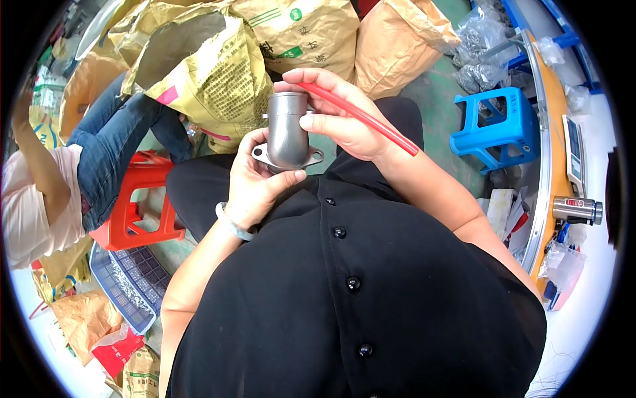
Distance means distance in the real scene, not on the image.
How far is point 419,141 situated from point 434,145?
2.131 feet

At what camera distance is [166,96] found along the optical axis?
13.29 inches

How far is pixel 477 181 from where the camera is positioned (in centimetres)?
92.4

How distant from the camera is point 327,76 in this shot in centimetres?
17.5

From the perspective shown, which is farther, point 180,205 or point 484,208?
point 484,208

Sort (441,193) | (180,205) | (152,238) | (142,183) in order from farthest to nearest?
(152,238)
(142,183)
(180,205)
(441,193)

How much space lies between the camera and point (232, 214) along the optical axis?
23.3cm

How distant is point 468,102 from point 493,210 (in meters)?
0.58

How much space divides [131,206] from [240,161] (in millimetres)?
1048

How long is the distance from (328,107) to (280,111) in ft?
0.18

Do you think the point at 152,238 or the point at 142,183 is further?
the point at 152,238

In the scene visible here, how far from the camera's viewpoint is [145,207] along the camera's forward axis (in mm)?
835

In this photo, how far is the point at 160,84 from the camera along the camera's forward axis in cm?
31.4

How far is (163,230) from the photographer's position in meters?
0.69

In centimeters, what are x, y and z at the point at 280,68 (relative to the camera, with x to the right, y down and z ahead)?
(-11.3, -47.9, 62.9)

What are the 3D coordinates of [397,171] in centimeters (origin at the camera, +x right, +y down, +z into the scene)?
(9.9, -3.2, 21.6)

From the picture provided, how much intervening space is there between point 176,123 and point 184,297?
579mm

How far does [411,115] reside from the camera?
0.41m

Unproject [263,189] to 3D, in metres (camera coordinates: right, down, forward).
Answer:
(-0.054, -0.011, 0.227)

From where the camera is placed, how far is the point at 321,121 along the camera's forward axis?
0.627 feet

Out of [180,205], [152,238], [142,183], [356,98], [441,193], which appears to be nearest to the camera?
[356,98]

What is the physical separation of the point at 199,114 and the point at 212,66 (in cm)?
13.1

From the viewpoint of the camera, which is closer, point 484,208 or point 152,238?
point 152,238
